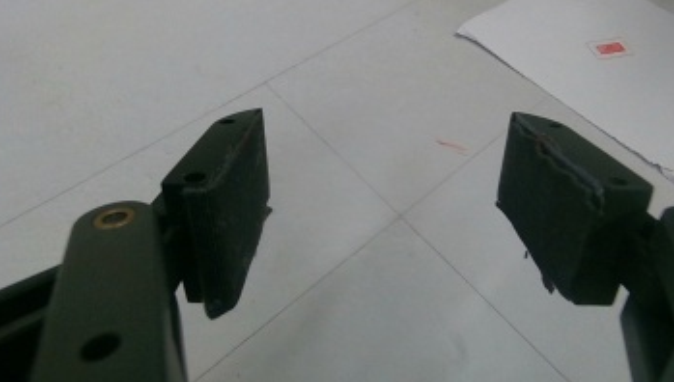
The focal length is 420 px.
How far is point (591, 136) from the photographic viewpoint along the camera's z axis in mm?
179

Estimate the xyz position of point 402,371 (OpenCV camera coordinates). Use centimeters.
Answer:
(2.1, 5.6, 13.1)

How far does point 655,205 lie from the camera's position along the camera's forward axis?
16.1cm

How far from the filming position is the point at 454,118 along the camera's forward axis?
0.184 metres

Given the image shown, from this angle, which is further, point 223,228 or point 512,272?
point 512,272

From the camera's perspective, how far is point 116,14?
22.0cm

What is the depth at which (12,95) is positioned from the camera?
7.46 inches

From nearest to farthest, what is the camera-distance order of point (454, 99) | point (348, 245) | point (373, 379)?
point (373, 379) < point (348, 245) < point (454, 99)

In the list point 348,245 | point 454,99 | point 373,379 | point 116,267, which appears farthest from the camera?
point 454,99

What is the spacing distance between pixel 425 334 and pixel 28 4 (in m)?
0.255

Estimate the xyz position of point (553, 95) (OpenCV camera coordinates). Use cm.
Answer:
(10.3, -4.5, 19.2)

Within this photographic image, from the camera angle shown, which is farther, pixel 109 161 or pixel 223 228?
pixel 109 161

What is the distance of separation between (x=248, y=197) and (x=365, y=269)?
0.067 m

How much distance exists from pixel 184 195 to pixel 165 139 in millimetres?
114

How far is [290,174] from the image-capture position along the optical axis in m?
0.169

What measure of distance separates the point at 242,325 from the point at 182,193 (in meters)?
0.076

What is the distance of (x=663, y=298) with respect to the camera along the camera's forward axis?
0.061 metres

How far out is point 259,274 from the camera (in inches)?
5.79

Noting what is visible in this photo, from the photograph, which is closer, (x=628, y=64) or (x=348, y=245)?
(x=348, y=245)

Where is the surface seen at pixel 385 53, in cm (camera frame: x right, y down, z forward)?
(2.4, -6.9, 20.6)

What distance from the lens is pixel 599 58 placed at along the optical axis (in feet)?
0.672

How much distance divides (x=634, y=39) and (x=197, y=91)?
0.740ft

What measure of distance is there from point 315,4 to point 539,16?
0.404 feet
